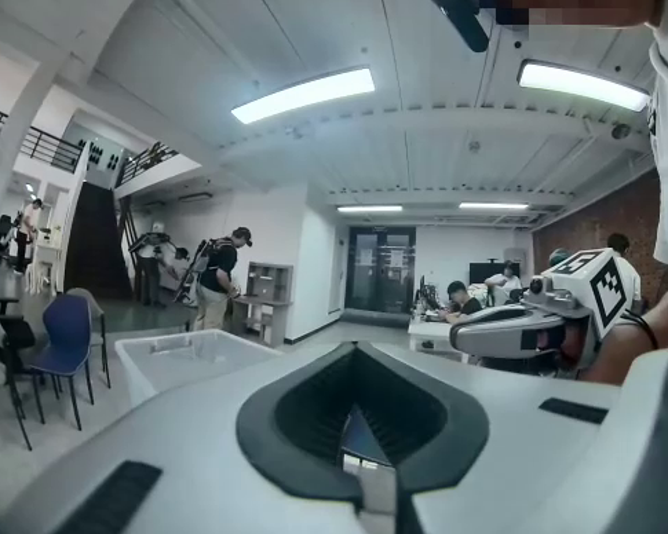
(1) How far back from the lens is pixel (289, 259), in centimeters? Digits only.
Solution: 349.4
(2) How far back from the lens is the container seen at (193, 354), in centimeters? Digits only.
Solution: 75.1
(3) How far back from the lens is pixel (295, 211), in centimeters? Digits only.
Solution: 350.8
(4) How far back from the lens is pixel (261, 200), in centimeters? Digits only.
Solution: 380.0
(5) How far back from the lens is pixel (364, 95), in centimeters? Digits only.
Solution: 151.9
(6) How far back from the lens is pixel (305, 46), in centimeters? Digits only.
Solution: 103.9
